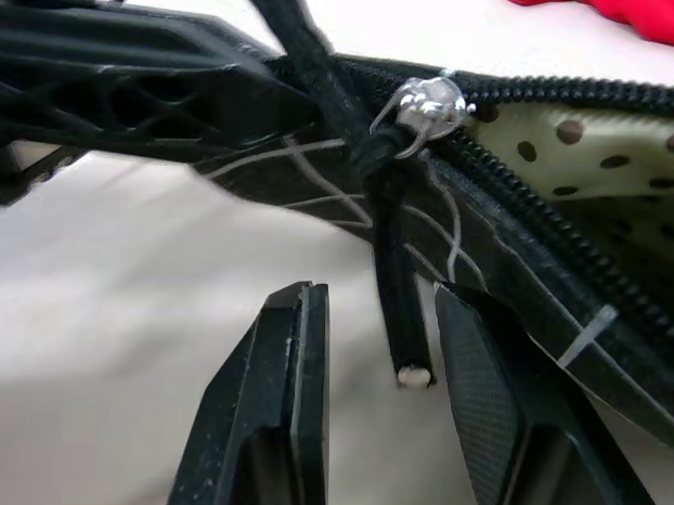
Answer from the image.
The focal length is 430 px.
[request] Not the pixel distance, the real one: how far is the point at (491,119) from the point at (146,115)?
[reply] 2.4 inches
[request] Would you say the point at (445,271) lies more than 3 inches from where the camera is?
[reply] yes
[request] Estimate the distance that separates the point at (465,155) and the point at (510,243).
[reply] The distance is about 0.6 inches.
